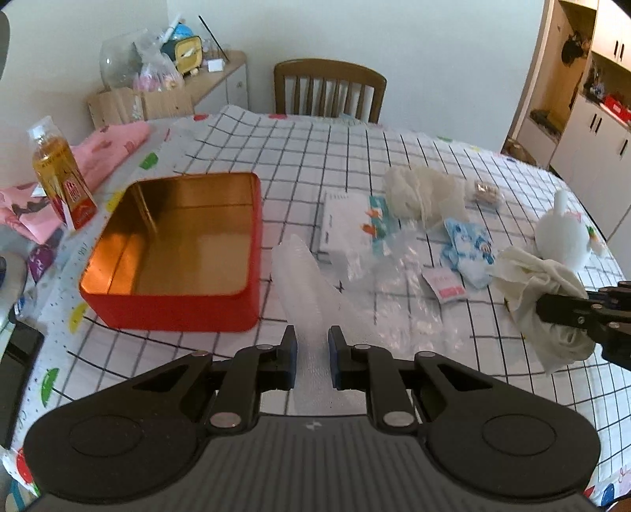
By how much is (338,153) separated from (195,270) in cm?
33.1

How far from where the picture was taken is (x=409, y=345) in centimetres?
27.7

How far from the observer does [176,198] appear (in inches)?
14.24

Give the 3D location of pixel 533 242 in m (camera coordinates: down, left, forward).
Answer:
(-0.033, -0.370, 0.393)

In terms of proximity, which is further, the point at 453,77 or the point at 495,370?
the point at 453,77

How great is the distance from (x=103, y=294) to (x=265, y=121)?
497 millimetres

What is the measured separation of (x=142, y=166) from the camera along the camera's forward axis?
465 mm

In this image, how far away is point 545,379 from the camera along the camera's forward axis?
24.4 cm

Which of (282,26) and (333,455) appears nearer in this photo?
(333,455)

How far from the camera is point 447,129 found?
3.955 ft

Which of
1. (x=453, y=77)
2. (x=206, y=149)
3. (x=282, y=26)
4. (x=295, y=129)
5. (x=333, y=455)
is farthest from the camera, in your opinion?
(x=453, y=77)

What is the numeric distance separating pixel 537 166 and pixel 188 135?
2.880 m

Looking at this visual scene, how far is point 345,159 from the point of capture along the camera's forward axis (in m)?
0.496

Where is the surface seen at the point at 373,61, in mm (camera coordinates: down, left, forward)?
(-840, -255, 1003)

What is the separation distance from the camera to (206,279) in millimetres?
319

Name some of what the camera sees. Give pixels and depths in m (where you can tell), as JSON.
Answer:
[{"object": "small pink-and-white sachet", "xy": [443, 284], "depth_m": 0.319}, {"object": "cream mesh puff", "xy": [424, 193]}, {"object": "translucent pouch", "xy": [303, 284], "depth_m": 0.158}, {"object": "red tin", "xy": [177, 311], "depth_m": 0.244}, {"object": "blue-and-white printed packet", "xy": [469, 246], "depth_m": 0.360}]

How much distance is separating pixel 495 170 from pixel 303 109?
0.896m

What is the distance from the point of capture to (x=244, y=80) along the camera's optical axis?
1.042 meters
